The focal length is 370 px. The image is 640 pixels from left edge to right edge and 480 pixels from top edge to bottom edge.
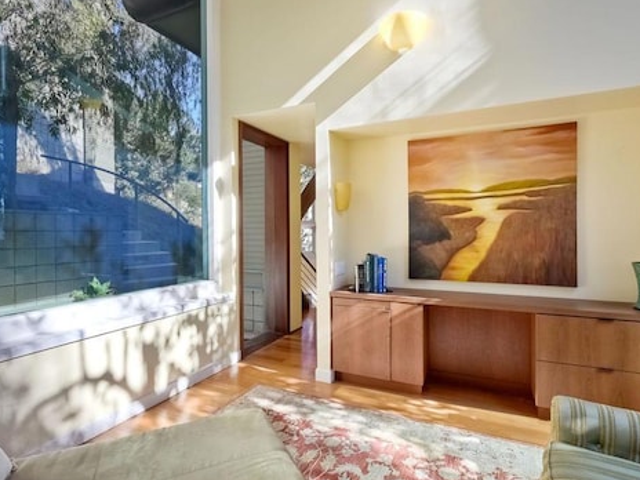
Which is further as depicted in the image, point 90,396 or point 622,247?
point 622,247

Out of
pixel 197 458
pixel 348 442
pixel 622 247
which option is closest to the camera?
pixel 197 458

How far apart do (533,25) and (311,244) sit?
14.9ft

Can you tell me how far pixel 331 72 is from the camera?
3.09 m

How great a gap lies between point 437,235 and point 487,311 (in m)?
0.74

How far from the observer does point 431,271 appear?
3.22 m

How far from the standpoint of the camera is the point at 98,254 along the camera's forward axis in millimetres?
2567

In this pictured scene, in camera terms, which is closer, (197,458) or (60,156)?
(197,458)

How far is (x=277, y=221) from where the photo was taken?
14.8ft

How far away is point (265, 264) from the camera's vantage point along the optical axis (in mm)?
4629

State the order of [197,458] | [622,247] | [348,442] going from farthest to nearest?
[622,247], [348,442], [197,458]

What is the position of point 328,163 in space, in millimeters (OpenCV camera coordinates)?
(69, -655, 3139)

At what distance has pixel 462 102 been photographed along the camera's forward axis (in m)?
2.65

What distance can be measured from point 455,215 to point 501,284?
0.65 metres

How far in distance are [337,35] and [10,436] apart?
348 centimetres

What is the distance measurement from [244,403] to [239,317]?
3.50ft

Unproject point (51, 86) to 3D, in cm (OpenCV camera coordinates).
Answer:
(-172, -99, 227)

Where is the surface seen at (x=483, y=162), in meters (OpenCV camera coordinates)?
(1.31, -0.63, 3.02)

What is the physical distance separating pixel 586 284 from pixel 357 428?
1.99 m

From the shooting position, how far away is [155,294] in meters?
2.95

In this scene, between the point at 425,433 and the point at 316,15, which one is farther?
the point at 316,15

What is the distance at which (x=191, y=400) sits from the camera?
2811 mm

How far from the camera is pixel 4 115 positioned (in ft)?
6.68
